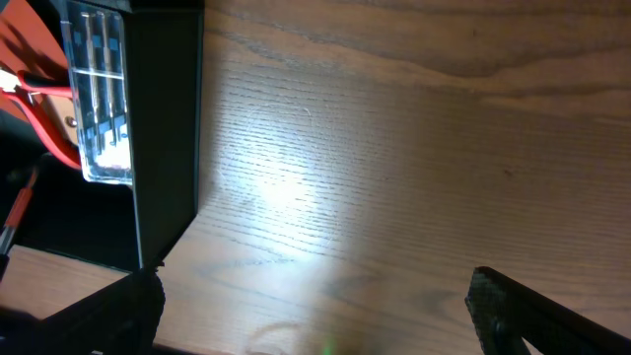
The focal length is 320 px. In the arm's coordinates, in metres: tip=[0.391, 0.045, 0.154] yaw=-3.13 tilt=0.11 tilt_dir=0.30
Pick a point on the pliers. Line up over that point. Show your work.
Pliers: at (21, 85)
Going straight down, the gripper lands at: (337, 125)
Gap right in the image ≈ -0.223 m
Gap up in the image ≈ 0.031 m
Image right, in the arm's axes = (cos(yaw), sin(yaw)) = (cos(-3.13), sin(-3.13)) = (-1.000, -0.012)
Image up, in the arm's axes = (-sin(yaw), cos(yaw)) = (0.012, -1.000)
Move = gap right * image right + gap up * image up = -0.223 * (-1.000, -0.012) + 0.031 * (0.012, -1.000) = (0.223, -0.028) m
Target = tip + move = (0.391, 0.045) + (0.223, -0.028) = (0.614, 0.017) m
Distance to move = sqrt(0.223^2 + (-0.028)^2) = 0.225 m
Lined up already (within 0.02 m)? 0.225 >= 0.02, so no
